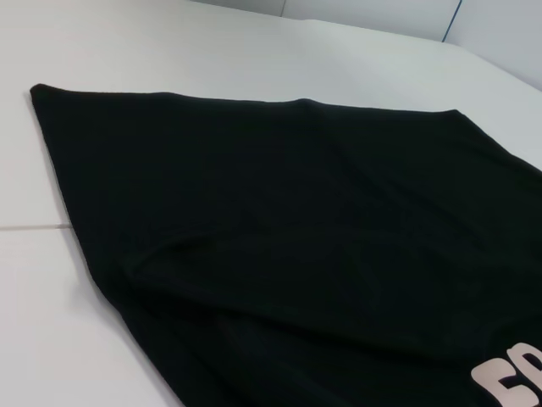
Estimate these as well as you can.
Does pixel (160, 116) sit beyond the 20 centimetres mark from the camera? Yes
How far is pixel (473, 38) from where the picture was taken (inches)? 42.9 inches from the camera.
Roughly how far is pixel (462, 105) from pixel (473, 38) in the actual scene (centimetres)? Somewhere around 42.2 centimetres.
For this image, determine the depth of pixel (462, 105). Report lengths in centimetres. It's roughly 75.4 centimetres from the lens.
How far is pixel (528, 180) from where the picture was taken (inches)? The camera is 21.7 inches from pixel (528, 180).
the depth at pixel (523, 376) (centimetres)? 30.3 centimetres.
